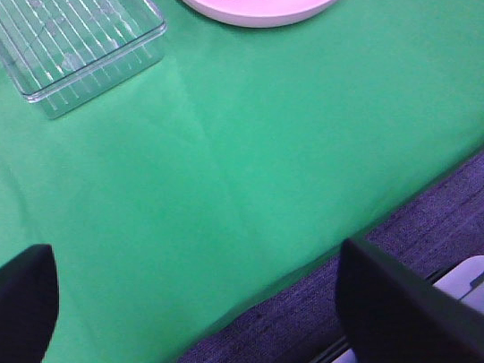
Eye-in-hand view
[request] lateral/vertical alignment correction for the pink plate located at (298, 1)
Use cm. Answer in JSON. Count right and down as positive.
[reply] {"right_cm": 10.5, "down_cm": -6.0}
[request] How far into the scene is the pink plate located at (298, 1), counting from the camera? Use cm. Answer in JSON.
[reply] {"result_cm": 43.2}
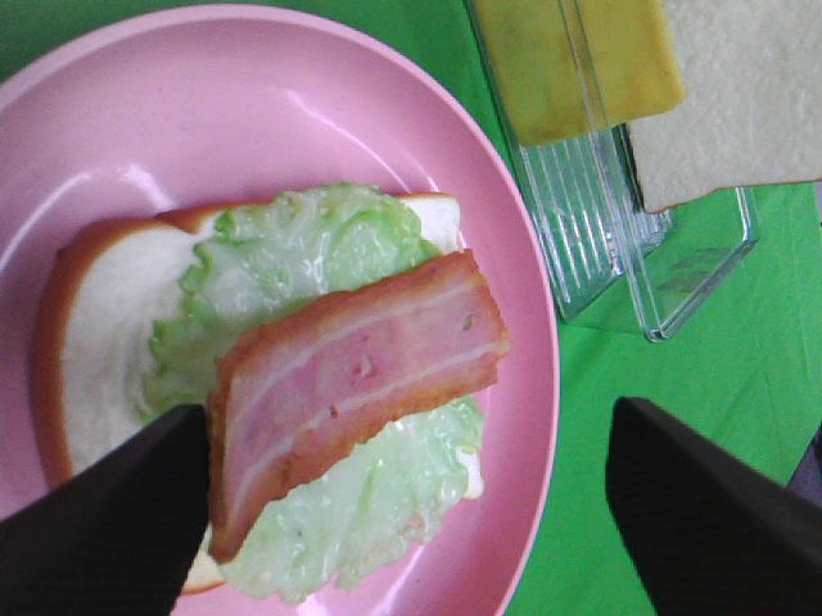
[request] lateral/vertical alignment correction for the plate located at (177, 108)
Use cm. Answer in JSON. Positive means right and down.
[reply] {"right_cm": -5.9, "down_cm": -5.5}
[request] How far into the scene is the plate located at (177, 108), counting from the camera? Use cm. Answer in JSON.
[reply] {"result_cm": 16.7}
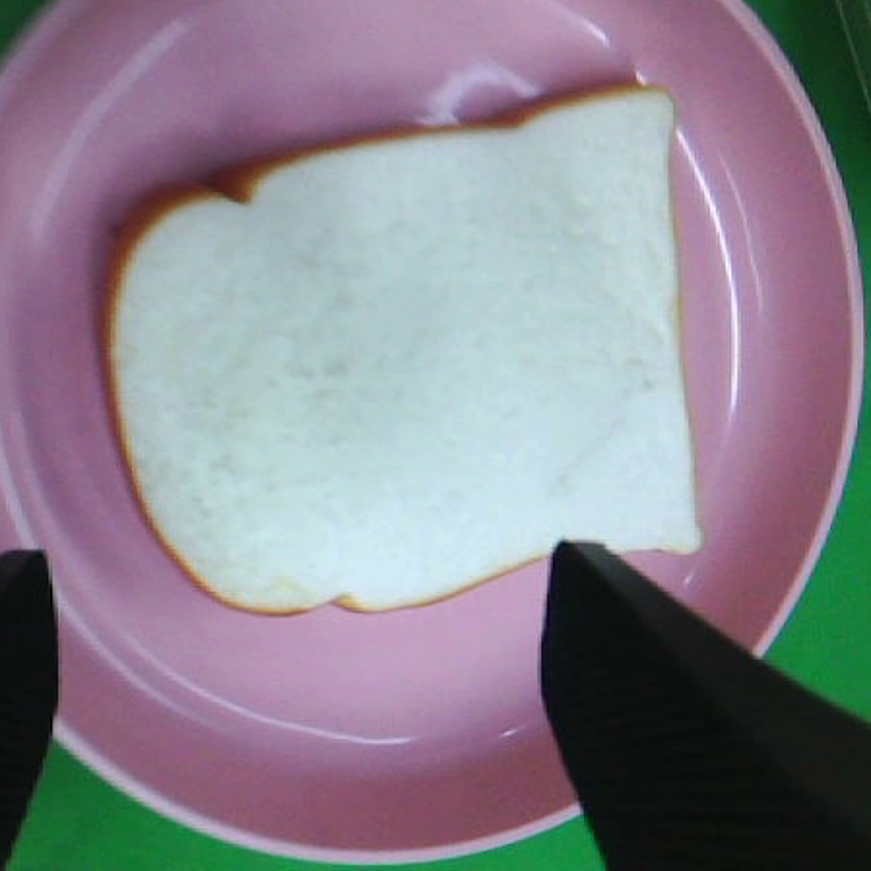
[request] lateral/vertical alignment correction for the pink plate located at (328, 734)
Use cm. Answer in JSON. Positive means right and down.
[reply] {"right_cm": 0.9, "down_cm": 9.1}
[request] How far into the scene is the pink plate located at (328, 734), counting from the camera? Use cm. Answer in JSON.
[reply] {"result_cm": 22.9}
